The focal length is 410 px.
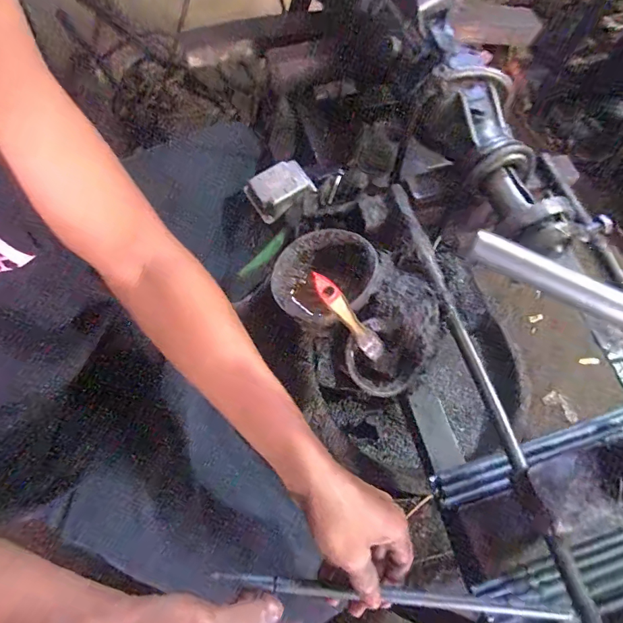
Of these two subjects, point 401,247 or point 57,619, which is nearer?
point 57,619

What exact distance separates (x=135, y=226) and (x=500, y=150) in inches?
15.31

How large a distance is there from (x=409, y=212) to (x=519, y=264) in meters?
0.27

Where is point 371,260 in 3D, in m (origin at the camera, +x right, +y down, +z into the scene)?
(0.071, -0.060, 0.486)

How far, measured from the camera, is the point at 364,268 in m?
0.49

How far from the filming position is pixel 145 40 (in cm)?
141.5

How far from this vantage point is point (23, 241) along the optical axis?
0.933 feet

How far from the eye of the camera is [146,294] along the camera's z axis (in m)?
0.34

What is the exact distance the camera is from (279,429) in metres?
0.33

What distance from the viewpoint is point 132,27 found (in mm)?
1394

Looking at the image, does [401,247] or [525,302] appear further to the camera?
[525,302]

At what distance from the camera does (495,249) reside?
237 mm

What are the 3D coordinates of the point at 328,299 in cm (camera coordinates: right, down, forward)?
(1.7, -1.2, 41.1)

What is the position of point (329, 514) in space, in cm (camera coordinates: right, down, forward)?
(1.4, 15.7, 31.6)

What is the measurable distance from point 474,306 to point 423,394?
0.528 feet

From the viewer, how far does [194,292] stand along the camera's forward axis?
0.35 m

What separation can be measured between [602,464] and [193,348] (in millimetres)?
371

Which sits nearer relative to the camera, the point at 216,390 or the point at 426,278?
the point at 216,390

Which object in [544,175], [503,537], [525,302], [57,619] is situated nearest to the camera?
[57,619]

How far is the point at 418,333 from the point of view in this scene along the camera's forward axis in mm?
455

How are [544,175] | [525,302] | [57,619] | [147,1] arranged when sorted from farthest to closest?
[147,1], [525,302], [544,175], [57,619]

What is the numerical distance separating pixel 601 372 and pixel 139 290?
122.7 cm

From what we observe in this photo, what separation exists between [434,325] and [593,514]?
26.0 centimetres
